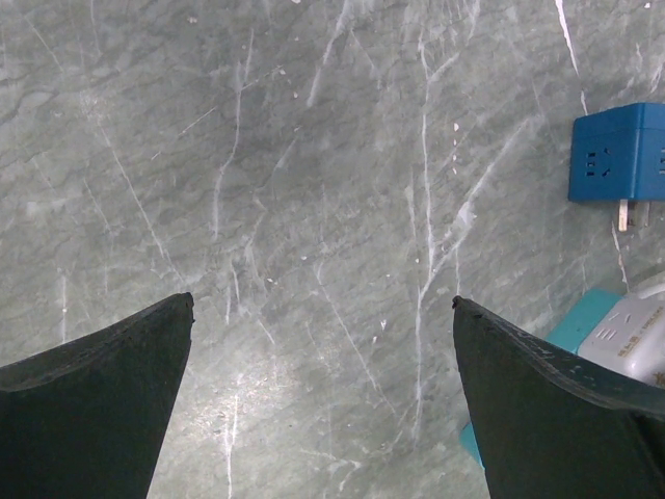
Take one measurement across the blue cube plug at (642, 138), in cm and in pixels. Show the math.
Real span ≈ 5.8 cm
Endpoints: (642, 103), (642, 200)
Apparent span = 200 - 103 = 97 px
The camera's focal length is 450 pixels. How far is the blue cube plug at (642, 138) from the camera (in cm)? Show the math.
Distance = focal length × real span / apparent span = 450 × 5.8 / 97 = 26.9 cm
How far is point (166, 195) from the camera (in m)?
0.28
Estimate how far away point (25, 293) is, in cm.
27.1
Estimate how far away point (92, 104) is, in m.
0.27
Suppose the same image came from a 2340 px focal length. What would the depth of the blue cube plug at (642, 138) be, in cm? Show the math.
Distance = focal length × real span / apparent span = 2340 × 5.8 / 97 = 139.9 cm
